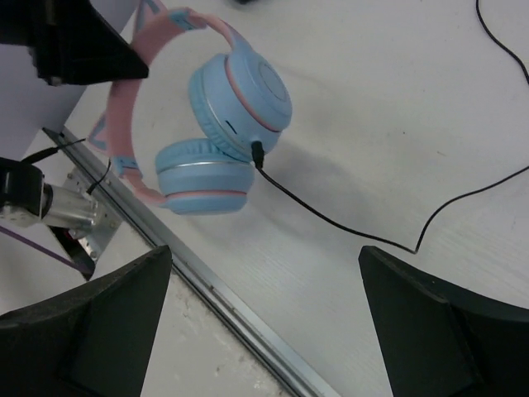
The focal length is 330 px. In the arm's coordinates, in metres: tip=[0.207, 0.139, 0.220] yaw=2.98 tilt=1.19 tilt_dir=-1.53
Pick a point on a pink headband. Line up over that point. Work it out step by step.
Pink headband: pixel (169, 24)
Where the gripper would land: (364, 279)
Offset right in the picture: about -0.114 m
Offset up in the picture: about 0.222 m
Picture right, in the arm's axes = (cos(yaw), sin(yaw)) = (cos(2.98), sin(2.98)) = (-0.987, 0.161)
Picture up, in the arm's axes = (-sin(yaw), cos(yaw)) = (-0.161, -0.987)
Move = offset right * picture right + offset up * picture up = -0.114 * (-0.987, 0.161) + 0.222 * (-0.161, -0.987) = (0.077, -0.237) m
Goal = tip + move = (0.207, 0.139) + (0.077, -0.237) = (0.284, -0.098) m
Distance to move = sqrt(0.077^2 + (-0.237)^2) = 0.249 m
Lined up before the move (within 0.02 m)? 0.249 >= 0.02, so no
